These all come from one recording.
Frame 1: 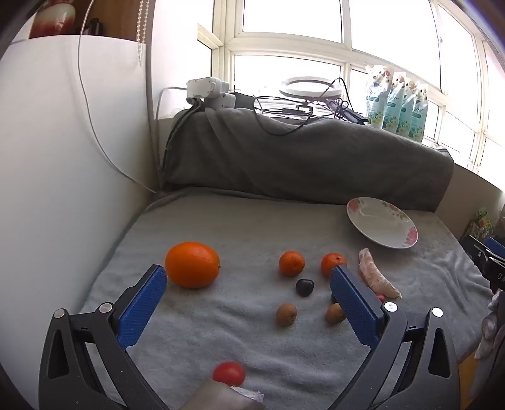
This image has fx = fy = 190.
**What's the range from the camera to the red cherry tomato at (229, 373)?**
0.131 meters, roughly.

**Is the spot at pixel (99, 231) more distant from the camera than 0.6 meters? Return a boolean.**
False

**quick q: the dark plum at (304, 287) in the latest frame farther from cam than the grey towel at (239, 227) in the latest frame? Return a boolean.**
False

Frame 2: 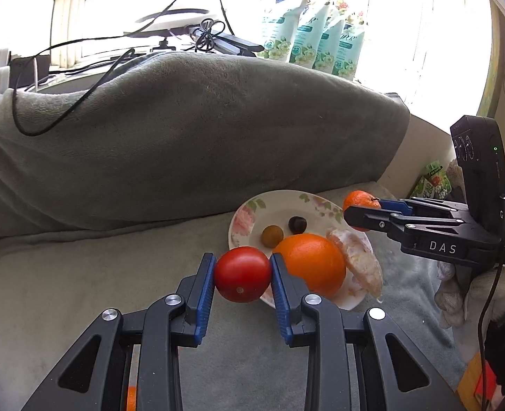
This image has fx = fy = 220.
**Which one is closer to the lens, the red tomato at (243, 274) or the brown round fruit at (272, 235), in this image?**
The closer one is the red tomato.

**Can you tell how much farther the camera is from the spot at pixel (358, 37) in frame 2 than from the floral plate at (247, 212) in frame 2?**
I'd say 0.084 meters.

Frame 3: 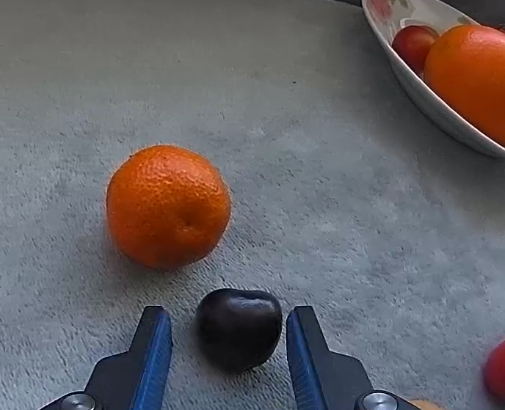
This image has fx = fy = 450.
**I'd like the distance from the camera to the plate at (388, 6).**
The plate at (388, 6) sits about 0.281 meters away.

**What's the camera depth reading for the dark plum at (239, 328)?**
It's roughly 0.117 meters from the lens.

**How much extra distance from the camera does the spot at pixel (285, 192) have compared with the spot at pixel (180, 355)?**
Roughly 0.052 meters.

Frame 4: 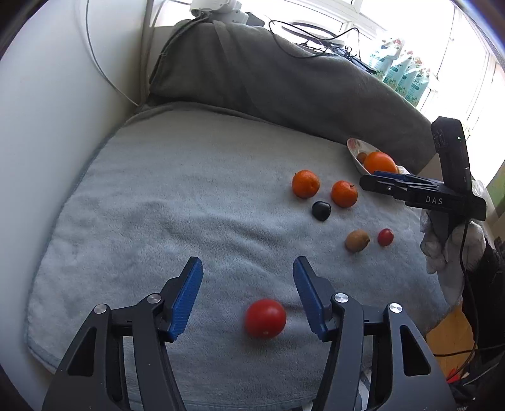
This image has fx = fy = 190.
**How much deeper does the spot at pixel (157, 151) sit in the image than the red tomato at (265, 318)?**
I'd say 0.126 meters.

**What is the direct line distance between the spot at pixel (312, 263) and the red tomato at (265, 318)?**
About 0.086 meters, straight-line.

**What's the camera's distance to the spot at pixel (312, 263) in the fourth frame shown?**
0.185 meters, roughly.

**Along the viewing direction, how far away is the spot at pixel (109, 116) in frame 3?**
It's roughly 0.167 meters from the lens.

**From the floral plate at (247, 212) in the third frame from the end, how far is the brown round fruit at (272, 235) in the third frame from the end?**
Estimated: 0.040 meters.

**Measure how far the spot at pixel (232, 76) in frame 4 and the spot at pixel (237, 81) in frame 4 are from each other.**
approx 0.016 meters

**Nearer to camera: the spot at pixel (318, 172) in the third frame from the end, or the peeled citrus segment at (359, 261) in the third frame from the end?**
The peeled citrus segment at (359, 261) in the third frame from the end, by the look of it.

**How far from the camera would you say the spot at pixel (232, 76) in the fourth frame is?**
It's roughly 0.303 meters from the lens.

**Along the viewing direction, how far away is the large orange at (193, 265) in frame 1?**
0.223 meters, roughly.

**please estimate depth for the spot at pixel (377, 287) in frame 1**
Maybe 0.221 meters.

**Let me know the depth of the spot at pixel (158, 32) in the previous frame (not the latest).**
It's about 0.212 meters away.

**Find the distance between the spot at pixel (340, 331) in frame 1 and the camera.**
Roughly 0.183 meters.

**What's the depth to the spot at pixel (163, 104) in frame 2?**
The spot at pixel (163, 104) in frame 2 sits about 0.155 meters away.

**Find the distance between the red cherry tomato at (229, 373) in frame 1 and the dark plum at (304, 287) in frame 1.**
Roughly 0.146 meters.

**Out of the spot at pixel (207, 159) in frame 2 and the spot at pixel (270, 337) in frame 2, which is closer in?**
the spot at pixel (270, 337) in frame 2

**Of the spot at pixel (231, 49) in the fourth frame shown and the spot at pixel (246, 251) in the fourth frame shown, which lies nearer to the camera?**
The closer one is the spot at pixel (246, 251) in the fourth frame shown.

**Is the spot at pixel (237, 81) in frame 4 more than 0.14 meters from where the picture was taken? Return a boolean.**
True

